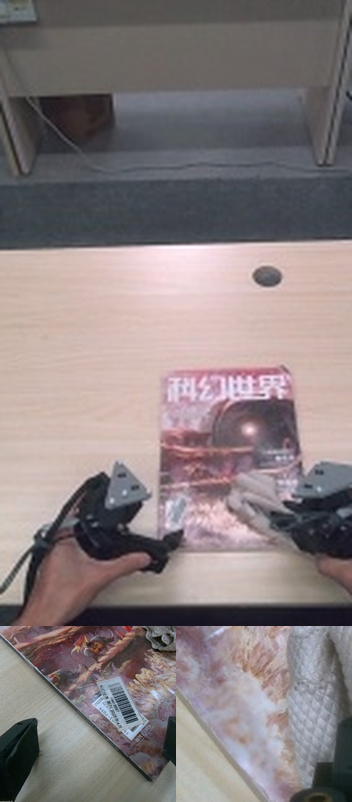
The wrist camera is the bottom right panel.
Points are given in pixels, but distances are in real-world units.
Q: Measure the straight-line distance from the point at (270, 785) to the point at (179, 763). Reply in plain English.
A: That's roughly 3.7 cm.
Q: is the point at (273, 664) closer than 20 cm to the camera
Write 1 for yes and 0 for no.
A: 1
Q: What distance is the point at (332, 747) from the camera at? Reply in plain English.
A: 8.9 cm from the camera.
Q: Report the depth value at the point at (206, 666). Reply in plain English.
A: Close to 14.3 cm.
Q: Give me the depth of the point at (270, 785). Reply in plain English.
A: About 11.6 cm from the camera.
